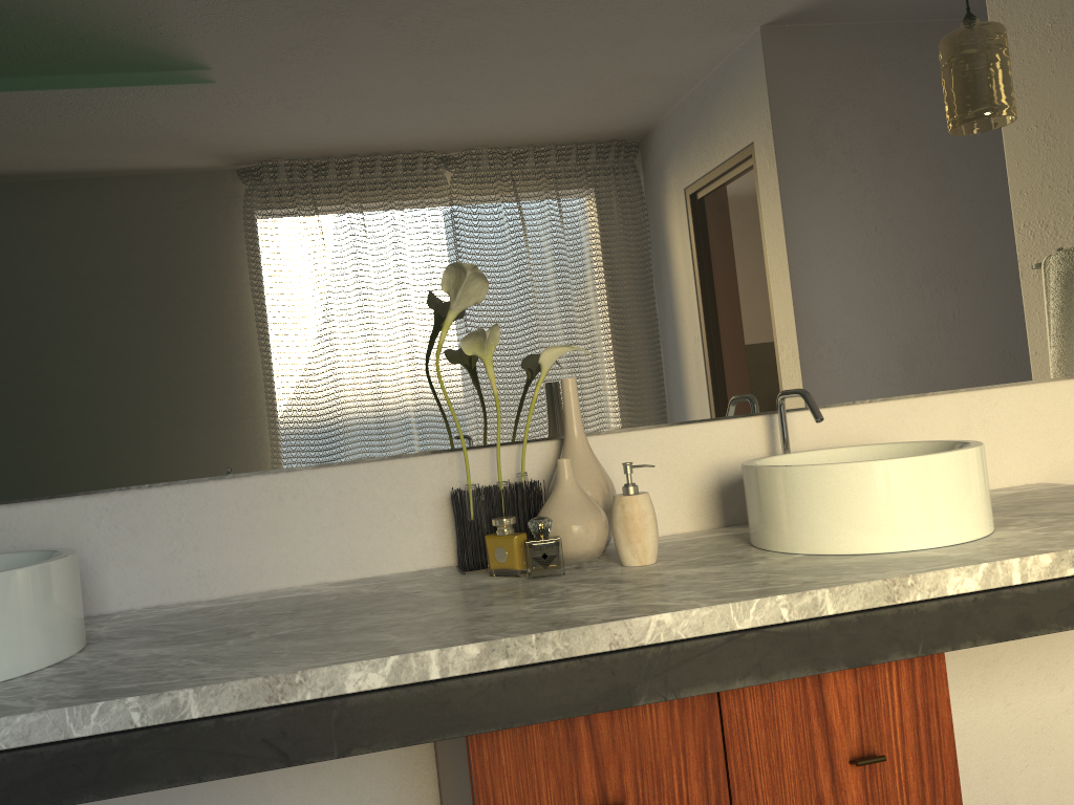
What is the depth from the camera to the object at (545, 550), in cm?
141.4
